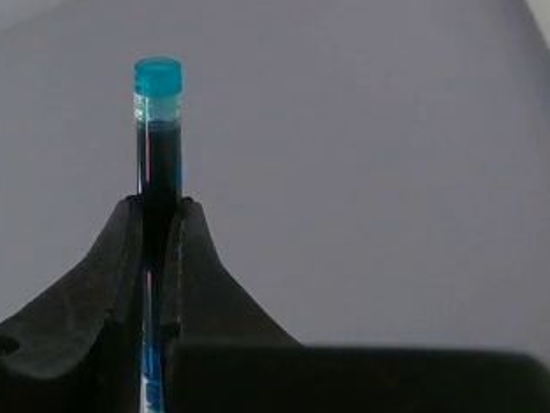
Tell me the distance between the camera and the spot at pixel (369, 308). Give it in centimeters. 81.5
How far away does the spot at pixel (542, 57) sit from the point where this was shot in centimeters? 79.9
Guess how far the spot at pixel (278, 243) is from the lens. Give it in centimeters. 84.2
